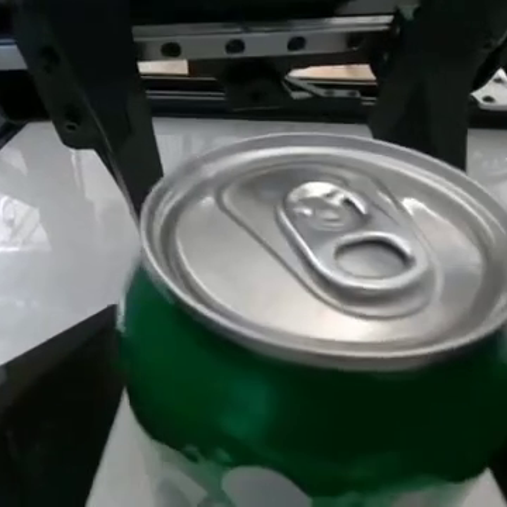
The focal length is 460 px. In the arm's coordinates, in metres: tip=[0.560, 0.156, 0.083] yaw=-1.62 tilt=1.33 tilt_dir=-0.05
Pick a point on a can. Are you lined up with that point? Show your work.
Can: pixel (327, 310)
Where the gripper would land, going straight down: (284, 330)
Error right in the image ≈ 0.003 m
Error up in the image ≈ -0.024 m (measured in the arm's xy plane; from this camera angle, the point appears above the landing spot)
Image right, in the arm's axes = (cos(yaw), sin(yaw)) = (cos(-1.62), sin(-1.62)) = (-0.049, -0.999)
Image up, in the arm's axes = (-sin(yaw), cos(yaw)) = (0.999, -0.049)
Move = error right × image right + error up × image up = 0.003 × (-0.049, -0.999) + (-0.024) × (0.999, -0.049) = (-0.024, -0.002) m
Goal = tip + move = (0.560, 0.156) + (-0.024, -0.002) = (0.536, 0.154) m
Distance to move = √((-0.024)² + (-0.002)²) = 0.024 m
Lined up (within 0.02 m)? 0.024 ≥ 0.02, so no
